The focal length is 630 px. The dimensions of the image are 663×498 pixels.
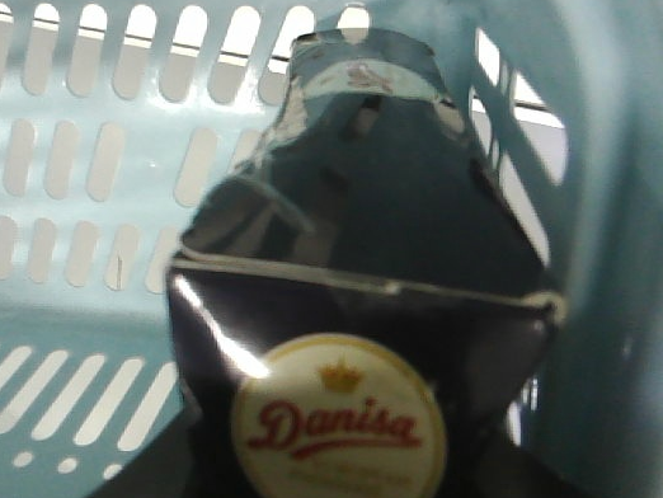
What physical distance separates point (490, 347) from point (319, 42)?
0.13m

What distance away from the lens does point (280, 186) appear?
0.276 feet

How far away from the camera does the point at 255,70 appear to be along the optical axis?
0.19m

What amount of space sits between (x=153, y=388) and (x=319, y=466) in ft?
0.57

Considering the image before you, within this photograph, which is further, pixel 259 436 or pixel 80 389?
pixel 80 389

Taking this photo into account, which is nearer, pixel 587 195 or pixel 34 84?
pixel 587 195

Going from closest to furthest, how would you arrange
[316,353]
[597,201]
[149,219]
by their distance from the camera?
[316,353] → [597,201] → [149,219]

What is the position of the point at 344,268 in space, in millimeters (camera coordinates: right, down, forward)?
(1, 2, 66)

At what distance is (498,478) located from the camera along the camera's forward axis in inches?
3.15

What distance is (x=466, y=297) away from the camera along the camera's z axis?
0.07 m

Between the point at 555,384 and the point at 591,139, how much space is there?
0.04 m

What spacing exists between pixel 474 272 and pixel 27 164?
20.2 cm

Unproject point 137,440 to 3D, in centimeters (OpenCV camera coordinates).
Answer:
(-6.6, 6.5, 21.2)

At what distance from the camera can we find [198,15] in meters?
0.19

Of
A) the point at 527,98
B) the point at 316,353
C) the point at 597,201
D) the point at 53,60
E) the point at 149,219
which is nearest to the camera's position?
the point at 316,353

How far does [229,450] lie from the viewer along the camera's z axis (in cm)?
7.0

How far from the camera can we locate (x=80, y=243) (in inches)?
9.30

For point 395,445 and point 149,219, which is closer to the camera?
point 395,445

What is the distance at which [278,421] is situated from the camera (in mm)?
68

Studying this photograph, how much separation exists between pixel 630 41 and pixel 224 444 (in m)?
0.07

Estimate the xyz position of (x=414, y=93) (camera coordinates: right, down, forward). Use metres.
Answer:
(0.015, -0.028, 0.115)

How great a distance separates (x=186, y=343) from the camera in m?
0.07

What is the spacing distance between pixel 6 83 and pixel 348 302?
19.4 centimetres
